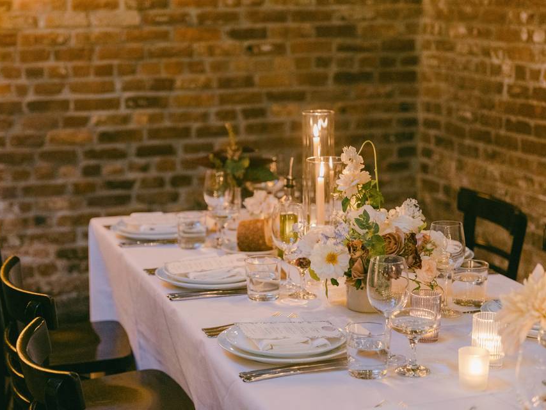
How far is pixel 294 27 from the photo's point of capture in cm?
433

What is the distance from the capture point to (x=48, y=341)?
6.75 feet

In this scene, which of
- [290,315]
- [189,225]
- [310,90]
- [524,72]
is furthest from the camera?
[310,90]

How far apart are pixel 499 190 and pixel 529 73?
58 cm

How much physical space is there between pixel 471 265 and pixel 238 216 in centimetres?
93

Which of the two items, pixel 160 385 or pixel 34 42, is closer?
pixel 160 385

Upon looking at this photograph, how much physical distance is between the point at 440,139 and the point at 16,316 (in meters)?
2.79

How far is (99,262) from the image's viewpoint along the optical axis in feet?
10.4

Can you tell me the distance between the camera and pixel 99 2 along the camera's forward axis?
4.05 metres

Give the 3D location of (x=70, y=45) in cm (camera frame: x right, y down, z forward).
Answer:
(-98, -77, 404)

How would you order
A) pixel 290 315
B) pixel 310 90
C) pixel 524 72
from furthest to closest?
pixel 310 90 → pixel 524 72 → pixel 290 315

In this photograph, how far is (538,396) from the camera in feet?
4.30

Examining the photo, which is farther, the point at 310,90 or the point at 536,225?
the point at 310,90

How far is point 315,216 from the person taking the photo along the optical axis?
2657mm

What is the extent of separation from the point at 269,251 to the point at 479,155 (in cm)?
171

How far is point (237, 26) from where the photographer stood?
13.9ft

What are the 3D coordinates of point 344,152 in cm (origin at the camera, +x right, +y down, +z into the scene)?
(19, -14, 219)

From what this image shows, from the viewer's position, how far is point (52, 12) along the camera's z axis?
13.1 feet

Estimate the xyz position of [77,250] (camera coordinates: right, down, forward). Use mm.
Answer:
(-990, 228, 4242)

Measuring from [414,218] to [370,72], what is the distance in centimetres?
254

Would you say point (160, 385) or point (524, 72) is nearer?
point (160, 385)

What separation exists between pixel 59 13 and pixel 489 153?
2151mm

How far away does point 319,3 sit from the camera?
4.34 meters
